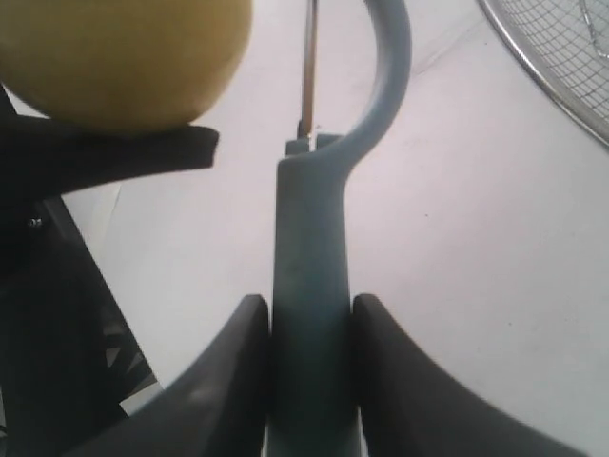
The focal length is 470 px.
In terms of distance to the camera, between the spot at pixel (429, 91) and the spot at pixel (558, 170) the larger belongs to the spot at pixel (429, 91).
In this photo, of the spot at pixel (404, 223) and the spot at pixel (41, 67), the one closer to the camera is the spot at pixel (41, 67).
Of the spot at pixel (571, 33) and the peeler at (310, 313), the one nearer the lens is the peeler at (310, 313).
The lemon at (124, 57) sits 0.083 m from the camera.
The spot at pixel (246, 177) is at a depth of 0.303 m.
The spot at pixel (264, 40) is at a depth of 0.324 m.
